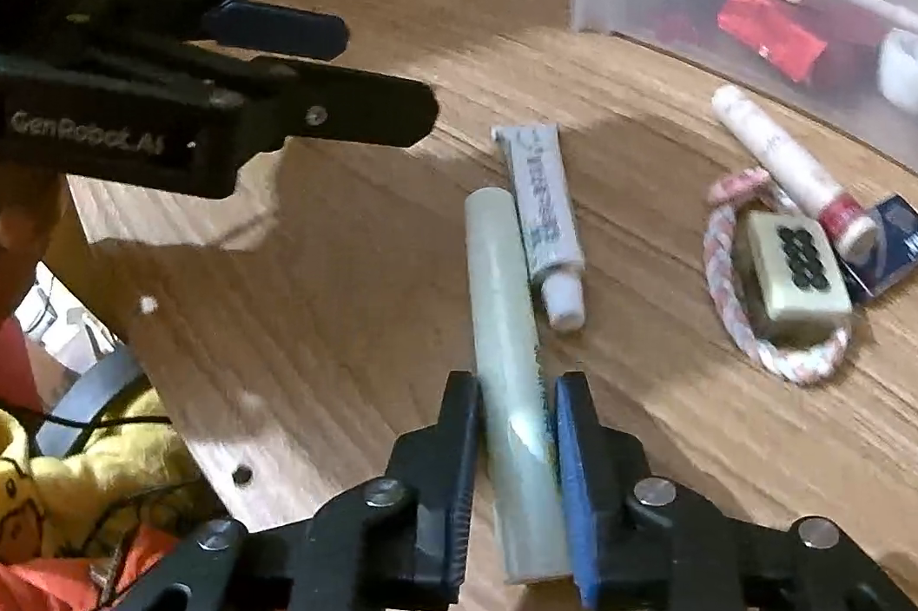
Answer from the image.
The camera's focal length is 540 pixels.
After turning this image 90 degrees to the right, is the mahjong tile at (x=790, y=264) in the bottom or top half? bottom
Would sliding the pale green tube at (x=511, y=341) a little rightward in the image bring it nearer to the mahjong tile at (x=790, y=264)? yes
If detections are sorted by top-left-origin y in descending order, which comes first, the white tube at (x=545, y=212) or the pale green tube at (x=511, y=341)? the pale green tube
